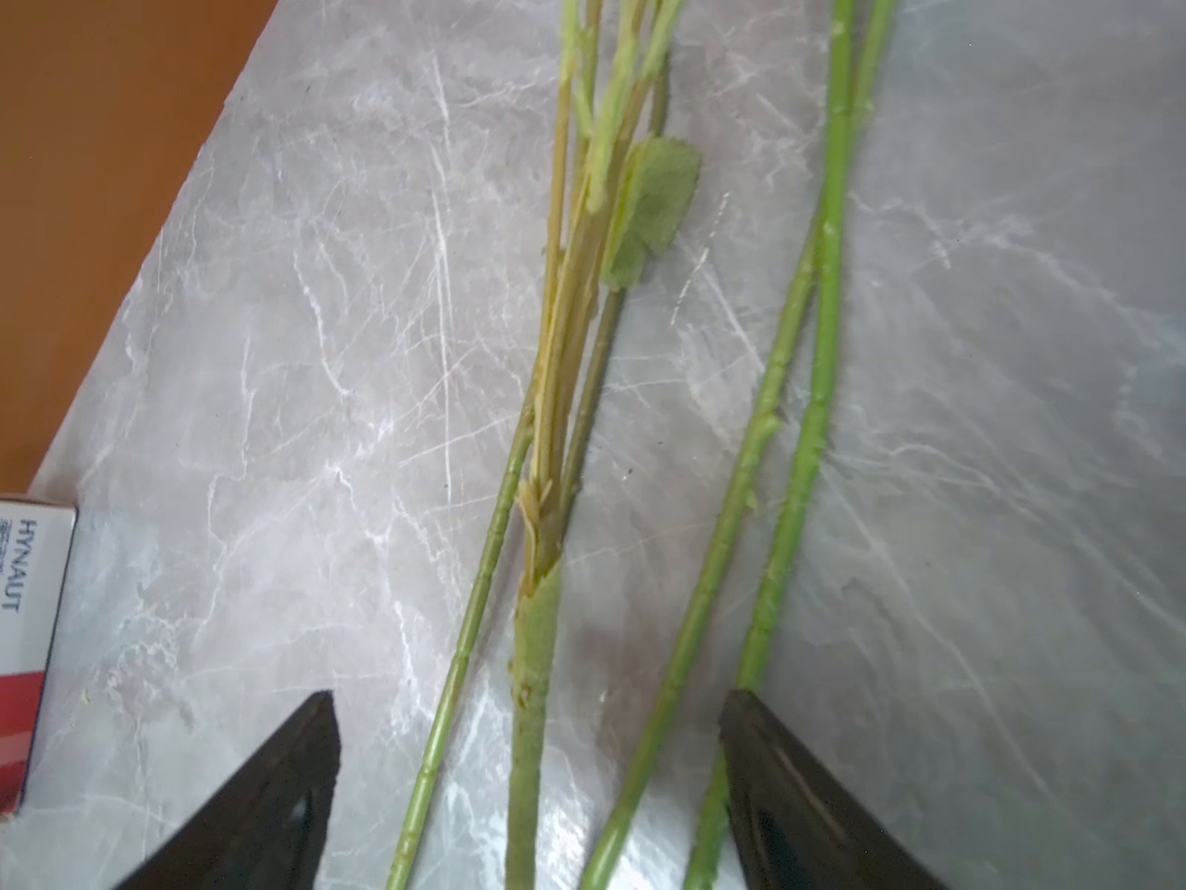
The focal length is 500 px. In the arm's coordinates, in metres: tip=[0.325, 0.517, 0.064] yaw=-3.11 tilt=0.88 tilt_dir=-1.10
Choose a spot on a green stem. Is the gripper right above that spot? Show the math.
Green stem: at (760, 431)
Where the gripper would land: (599, 681)
Offset right in the image: about 0.047 m
Offset up in the image: about 0.058 m
Image right, in the arm's axes = (cos(yaw), sin(yaw)) = (cos(-3.11), sin(-3.11)) = (-1.000, -0.032)
Image up, in the arm's axes = (-sin(yaw), cos(yaw)) = (0.032, -1.000)
Move = offset right * image right + offset up * image up = 0.047 * (-1.000, -0.032) + 0.058 * (0.032, -1.000) = (-0.045, -0.060) m
Goal = tip + move = (0.325, 0.517) + (-0.045, -0.060) = (0.280, 0.457) m
Distance to move = sqrt((-0.045)^2 + (-0.060)^2) = 0.075 m
Lined up (within 0.02 m)? 0.075 >= 0.02, so no
